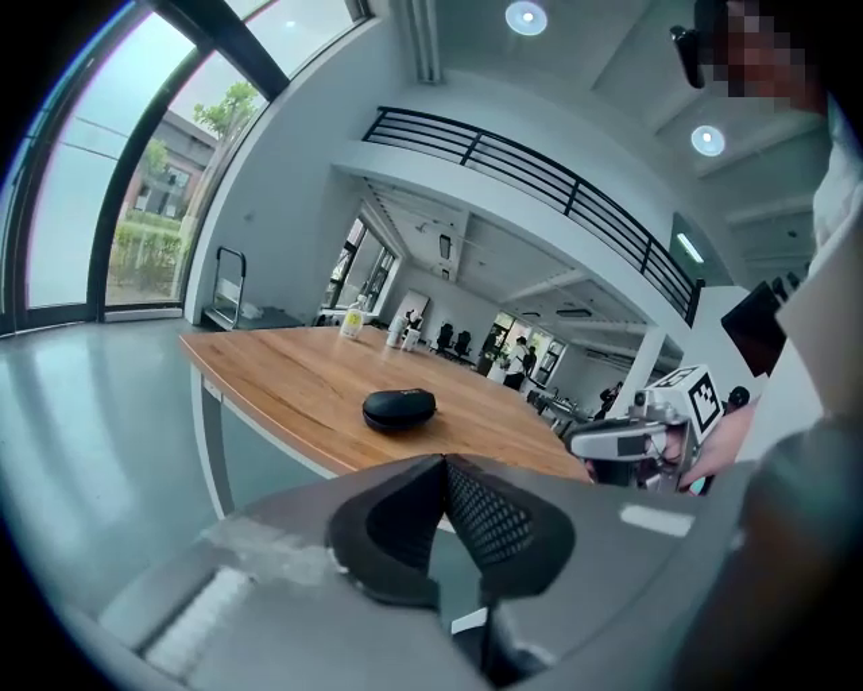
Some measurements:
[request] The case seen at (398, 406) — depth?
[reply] Roughly 32.2 cm
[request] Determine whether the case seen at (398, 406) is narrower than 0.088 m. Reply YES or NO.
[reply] YES
